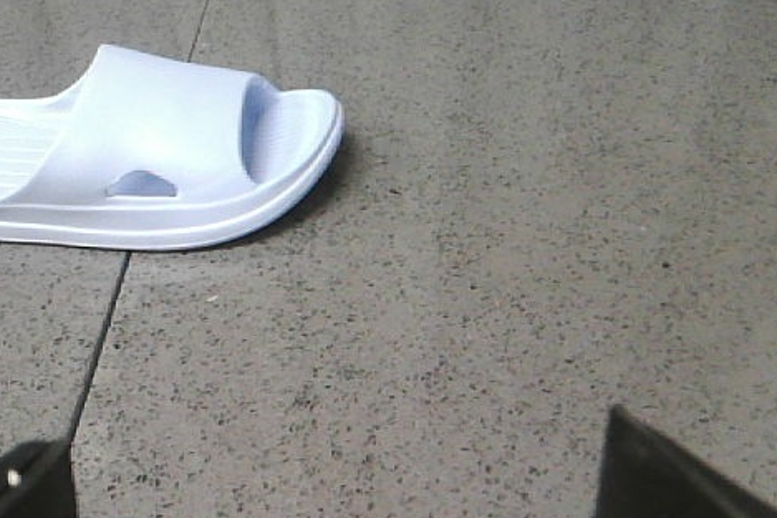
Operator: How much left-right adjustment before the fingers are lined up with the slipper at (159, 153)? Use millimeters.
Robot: 75 mm left.
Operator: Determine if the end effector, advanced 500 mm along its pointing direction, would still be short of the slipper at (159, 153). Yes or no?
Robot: No.
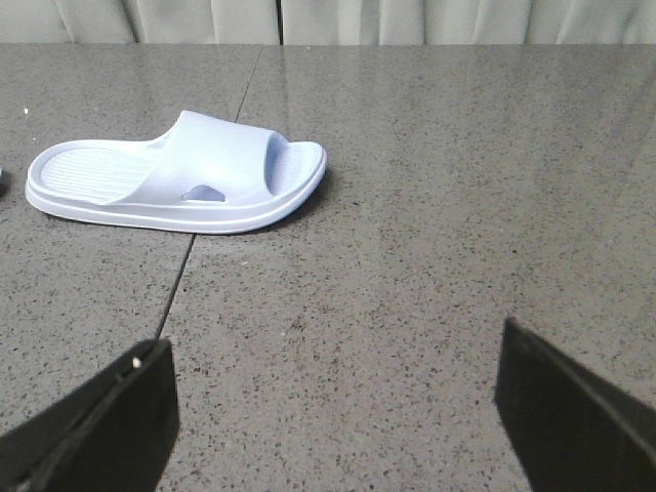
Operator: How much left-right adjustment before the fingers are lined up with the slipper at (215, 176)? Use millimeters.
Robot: 86 mm left.
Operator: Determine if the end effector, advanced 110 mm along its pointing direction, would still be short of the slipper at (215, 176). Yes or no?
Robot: Yes.
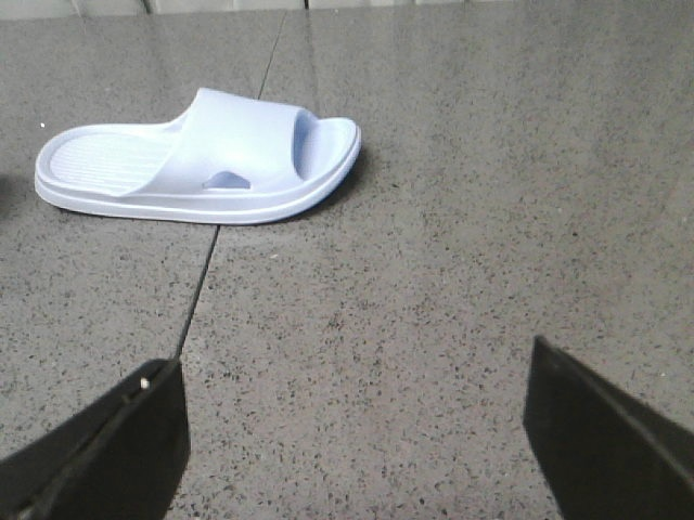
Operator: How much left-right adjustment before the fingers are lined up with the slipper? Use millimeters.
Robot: 76 mm left.
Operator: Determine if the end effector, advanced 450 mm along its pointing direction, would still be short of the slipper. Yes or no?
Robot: No.
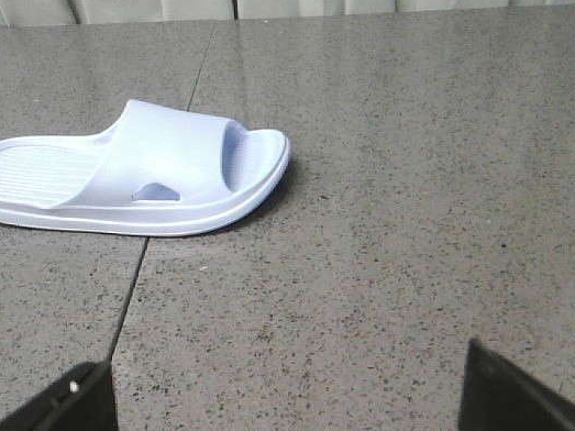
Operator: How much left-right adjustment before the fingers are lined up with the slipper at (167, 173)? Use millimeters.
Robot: 77 mm left.
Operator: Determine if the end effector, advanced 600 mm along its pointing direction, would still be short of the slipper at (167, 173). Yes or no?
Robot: No.
